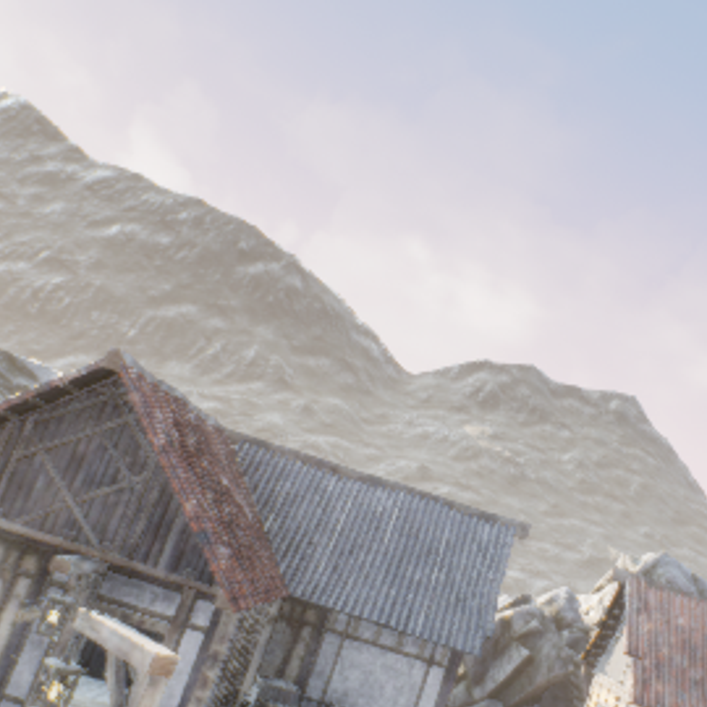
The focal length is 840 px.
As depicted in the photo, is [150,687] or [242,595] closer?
[150,687]

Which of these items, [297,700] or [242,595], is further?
[297,700]

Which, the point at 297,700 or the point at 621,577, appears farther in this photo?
the point at 621,577

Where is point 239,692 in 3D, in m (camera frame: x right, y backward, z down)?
(-2.07, -16.39, 6.66)

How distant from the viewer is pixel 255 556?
16.0 metres

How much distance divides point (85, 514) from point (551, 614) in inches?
767

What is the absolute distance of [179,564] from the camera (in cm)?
1349

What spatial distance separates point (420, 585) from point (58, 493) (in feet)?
26.5

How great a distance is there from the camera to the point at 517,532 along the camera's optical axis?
2005 cm

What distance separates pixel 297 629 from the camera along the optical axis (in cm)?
1843

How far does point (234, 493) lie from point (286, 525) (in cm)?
233

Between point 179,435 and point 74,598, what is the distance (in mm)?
3162

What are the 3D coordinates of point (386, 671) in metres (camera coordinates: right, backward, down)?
(0.81, -18.11, 7.11)

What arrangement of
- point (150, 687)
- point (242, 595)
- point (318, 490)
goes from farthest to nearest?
point (318, 490), point (242, 595), point (150, 687)

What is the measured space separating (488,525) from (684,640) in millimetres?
5668

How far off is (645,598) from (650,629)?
932 millimetres

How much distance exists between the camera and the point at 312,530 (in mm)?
19229

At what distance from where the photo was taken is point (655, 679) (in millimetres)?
17954

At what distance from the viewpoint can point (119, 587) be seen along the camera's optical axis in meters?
13.7

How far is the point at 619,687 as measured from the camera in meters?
19.1

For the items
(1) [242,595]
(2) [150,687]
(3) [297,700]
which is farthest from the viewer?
(3) [297,700]

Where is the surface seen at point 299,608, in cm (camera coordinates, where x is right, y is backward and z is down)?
(-104, -1857, 574)

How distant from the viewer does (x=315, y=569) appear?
1839cm
